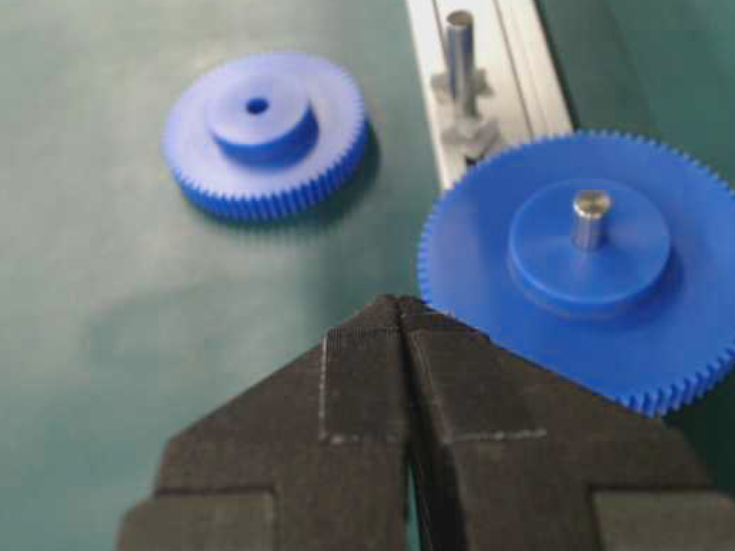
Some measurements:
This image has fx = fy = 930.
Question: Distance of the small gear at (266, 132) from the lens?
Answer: Looks like 39 cm.

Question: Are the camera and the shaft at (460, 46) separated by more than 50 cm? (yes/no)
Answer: no

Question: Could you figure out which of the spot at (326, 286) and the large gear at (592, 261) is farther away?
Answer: The spot at (326, 286), I'd say.

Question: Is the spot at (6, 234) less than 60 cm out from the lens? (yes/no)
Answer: yes

